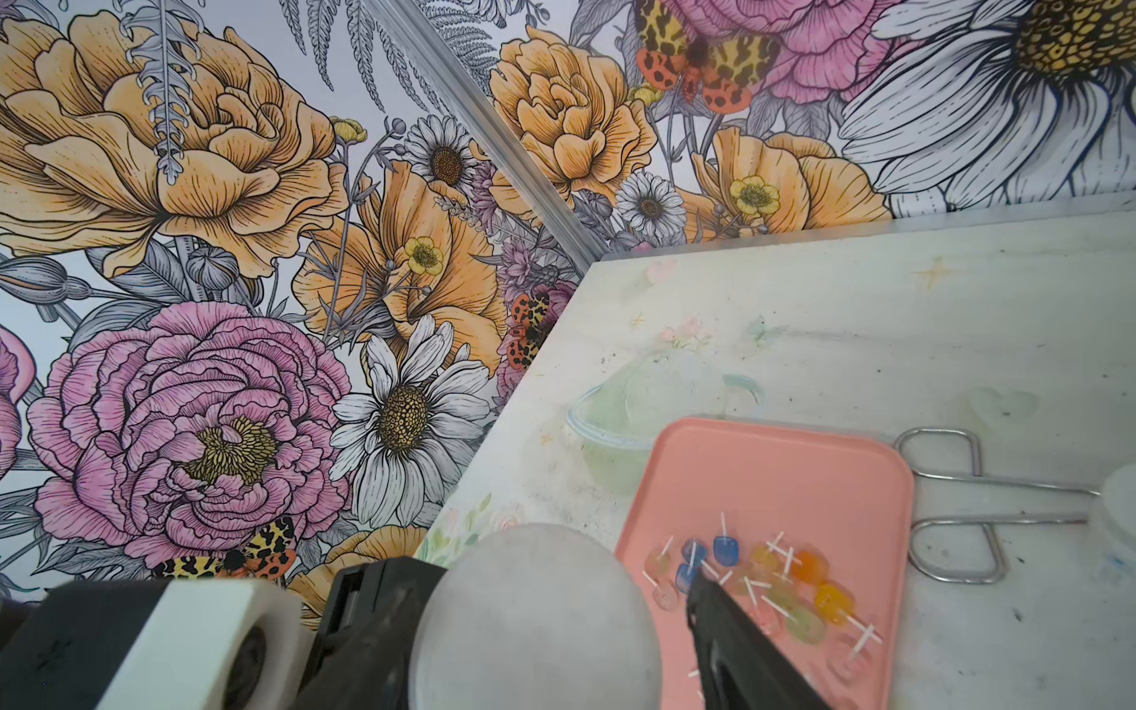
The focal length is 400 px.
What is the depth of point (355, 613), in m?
0.160
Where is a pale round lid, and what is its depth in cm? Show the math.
Pixel: (538, 625)
Edge pixels: (422, 617), (651, 617)
Size in the image = 651 - 422 = 229 px
Actual size ≈ 4.7 cm
Depth = focal length · actual size / size in the image = 400 · 4.7 / 229 = 8.2 cm
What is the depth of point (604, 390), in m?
0.573
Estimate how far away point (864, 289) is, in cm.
40.4
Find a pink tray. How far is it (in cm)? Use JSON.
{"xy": [822, 486], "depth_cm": 33.0}
